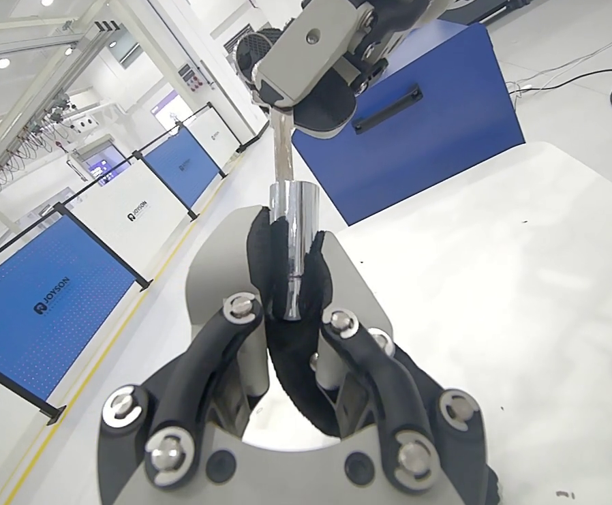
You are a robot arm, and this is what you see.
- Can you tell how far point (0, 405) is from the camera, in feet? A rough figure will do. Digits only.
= 8
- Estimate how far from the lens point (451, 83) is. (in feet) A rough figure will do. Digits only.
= 2
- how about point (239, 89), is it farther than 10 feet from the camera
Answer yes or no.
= Yes.
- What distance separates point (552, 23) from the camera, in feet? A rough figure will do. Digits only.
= 8
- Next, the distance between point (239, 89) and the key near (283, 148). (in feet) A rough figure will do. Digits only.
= 23
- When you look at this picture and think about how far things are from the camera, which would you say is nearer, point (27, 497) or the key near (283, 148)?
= key near (283, 148)
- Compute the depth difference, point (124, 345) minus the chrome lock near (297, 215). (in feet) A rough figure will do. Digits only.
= 8
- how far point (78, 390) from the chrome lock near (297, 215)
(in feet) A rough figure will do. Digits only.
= 11
